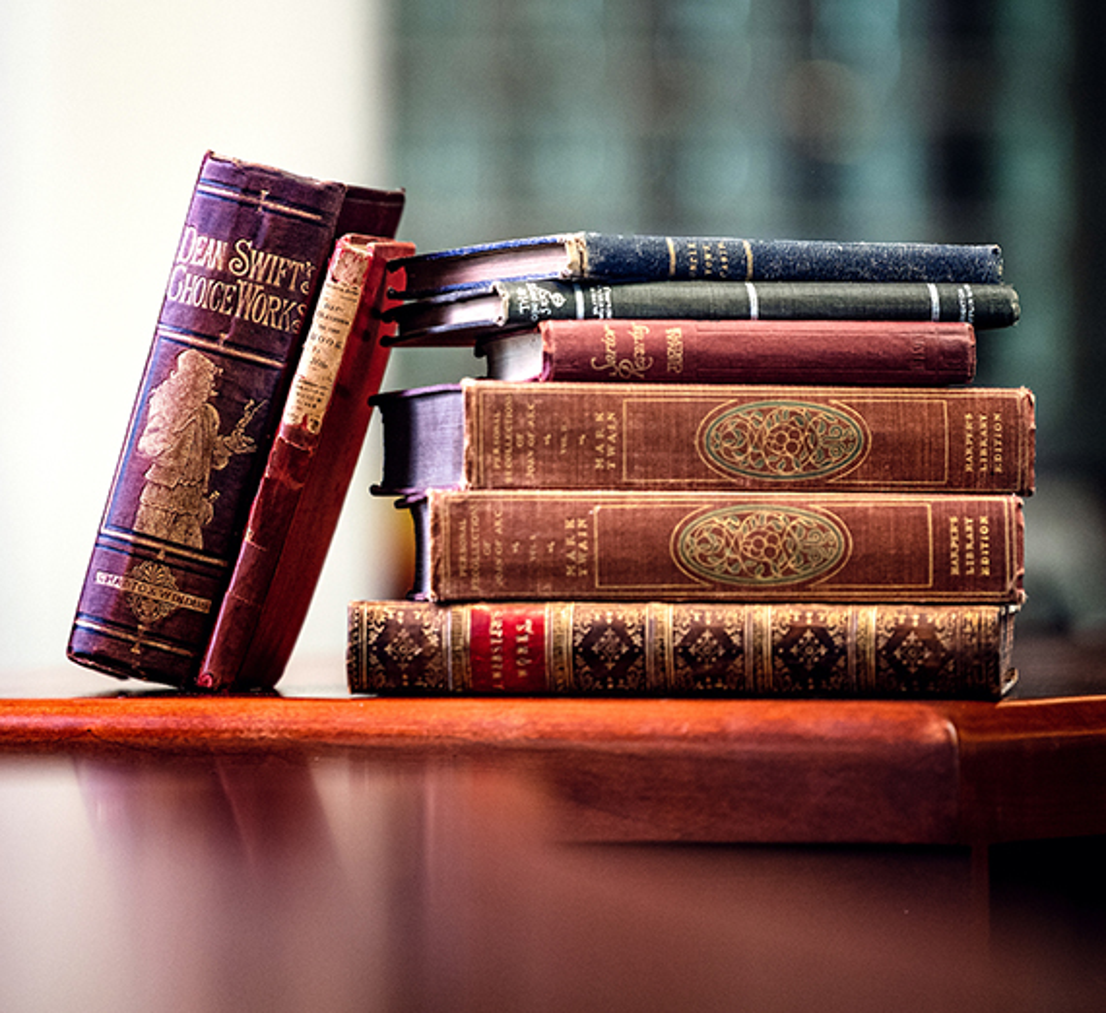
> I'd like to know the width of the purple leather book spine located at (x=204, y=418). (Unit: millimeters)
around 47 millimeters
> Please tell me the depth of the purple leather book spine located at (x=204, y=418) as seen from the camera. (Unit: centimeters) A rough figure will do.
around 62 centimeters
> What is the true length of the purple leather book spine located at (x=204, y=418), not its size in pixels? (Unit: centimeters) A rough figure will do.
around 18 centimeters
